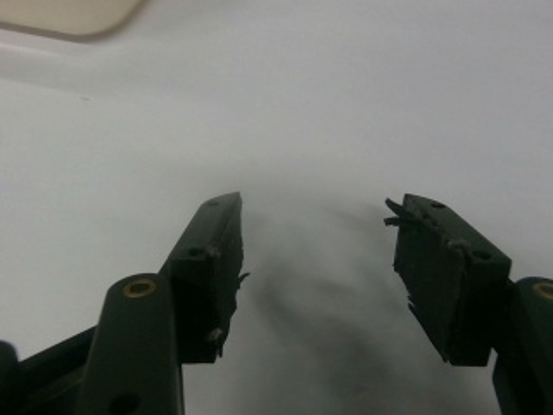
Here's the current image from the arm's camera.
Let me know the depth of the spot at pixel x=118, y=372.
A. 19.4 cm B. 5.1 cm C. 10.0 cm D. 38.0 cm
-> B. 5.1 cm
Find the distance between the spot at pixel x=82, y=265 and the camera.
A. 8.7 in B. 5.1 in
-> B. 5.1 in
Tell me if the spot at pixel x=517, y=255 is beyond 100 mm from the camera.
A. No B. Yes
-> B. Yes
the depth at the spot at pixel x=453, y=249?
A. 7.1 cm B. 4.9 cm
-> A. 7.1 cm
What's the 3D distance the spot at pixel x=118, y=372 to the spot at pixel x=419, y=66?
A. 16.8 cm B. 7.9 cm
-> A. 16.8 cm
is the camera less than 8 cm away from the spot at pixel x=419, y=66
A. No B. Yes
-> A. No
